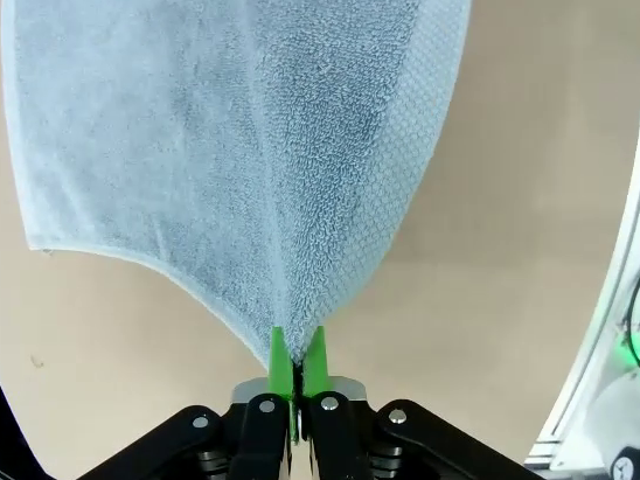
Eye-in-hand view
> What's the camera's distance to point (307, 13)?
About 201 millimetres from the camera.
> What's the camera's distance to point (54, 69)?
About 242 millimetres from the camera.
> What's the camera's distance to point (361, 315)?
About 283 millimetres from the camera.
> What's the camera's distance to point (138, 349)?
About 330 millimetres from the camera.
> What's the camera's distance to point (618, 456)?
About 345 millimetres from the camera.
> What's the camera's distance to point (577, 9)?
About 189 millimetres from the camera.
